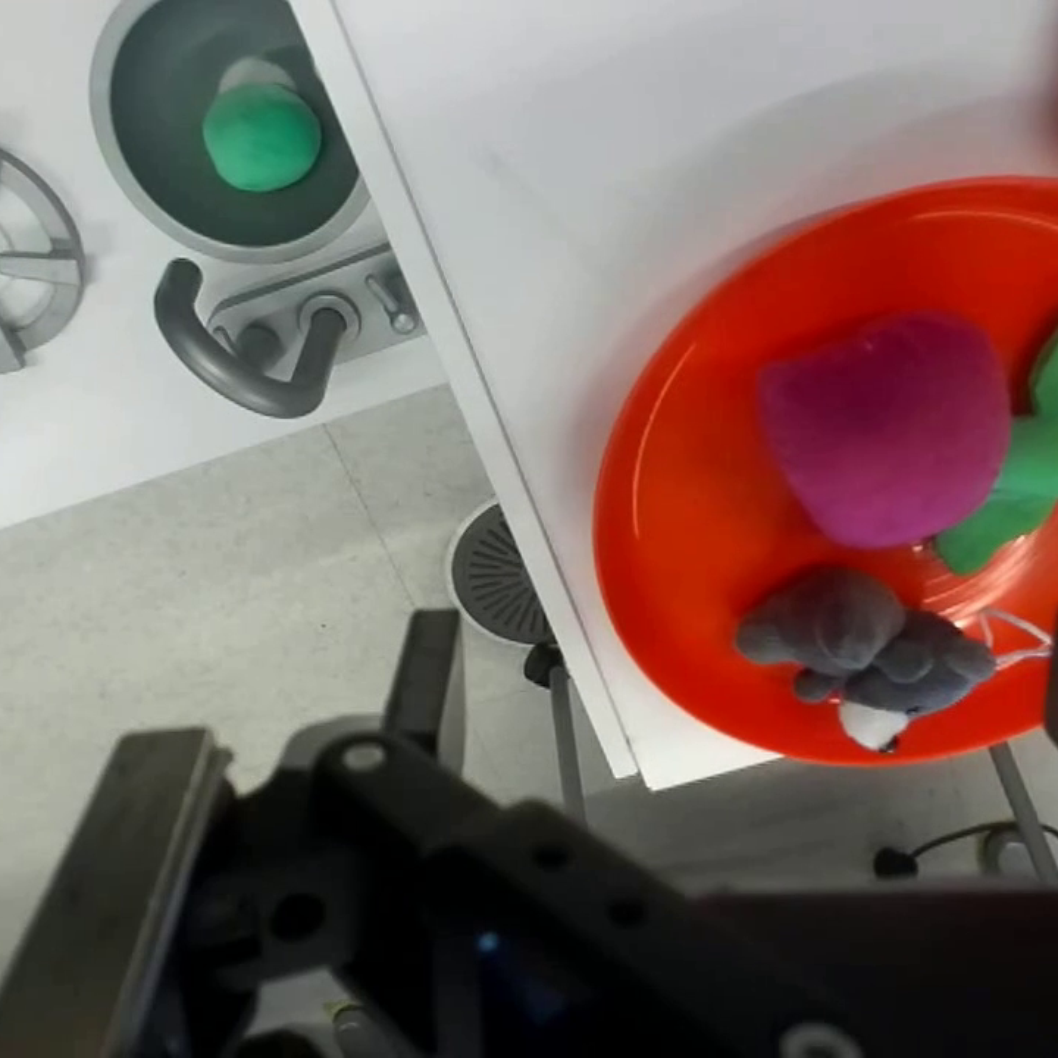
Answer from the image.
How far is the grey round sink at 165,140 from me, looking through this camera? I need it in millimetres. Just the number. 618
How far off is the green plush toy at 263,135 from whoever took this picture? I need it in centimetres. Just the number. 56.7
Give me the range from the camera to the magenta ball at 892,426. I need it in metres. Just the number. 0.254
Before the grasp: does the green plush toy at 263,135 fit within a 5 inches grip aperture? yes
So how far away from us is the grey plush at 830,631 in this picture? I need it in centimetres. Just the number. 29.7
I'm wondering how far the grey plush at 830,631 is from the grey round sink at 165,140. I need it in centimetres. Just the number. 50.7
